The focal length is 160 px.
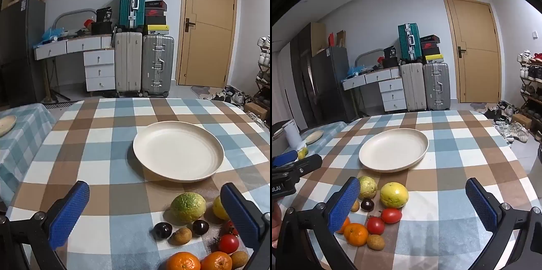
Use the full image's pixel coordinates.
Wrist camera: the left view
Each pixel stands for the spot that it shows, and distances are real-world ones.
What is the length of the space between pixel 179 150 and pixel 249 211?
351mm

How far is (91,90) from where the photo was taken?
2125 mm

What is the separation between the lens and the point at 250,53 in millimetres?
1904

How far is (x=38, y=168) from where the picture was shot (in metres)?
0.36

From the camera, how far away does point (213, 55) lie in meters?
2.39

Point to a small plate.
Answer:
[3, 126]

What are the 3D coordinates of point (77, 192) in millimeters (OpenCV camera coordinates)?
(-39, 38, 96)

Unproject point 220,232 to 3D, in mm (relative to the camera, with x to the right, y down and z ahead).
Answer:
(149, 179, 214)

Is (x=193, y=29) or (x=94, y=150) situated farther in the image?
(x=193, y=29)

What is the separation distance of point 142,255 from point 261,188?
316 millimetres

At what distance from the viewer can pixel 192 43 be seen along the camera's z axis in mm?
2310

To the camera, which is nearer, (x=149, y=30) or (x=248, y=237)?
(x=248, y=237)

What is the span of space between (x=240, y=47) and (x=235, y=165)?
299.4cm

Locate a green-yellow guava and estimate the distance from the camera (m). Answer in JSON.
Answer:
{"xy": [187, 207], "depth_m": 0.223}

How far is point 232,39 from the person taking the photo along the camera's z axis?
7.183ft

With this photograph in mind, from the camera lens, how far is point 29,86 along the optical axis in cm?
170.7

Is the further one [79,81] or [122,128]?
[79,81]

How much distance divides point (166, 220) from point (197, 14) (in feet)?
9.96

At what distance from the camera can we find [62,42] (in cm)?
166.4

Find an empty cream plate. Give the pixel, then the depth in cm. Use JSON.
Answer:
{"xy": [178, 150], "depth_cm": 40.7}
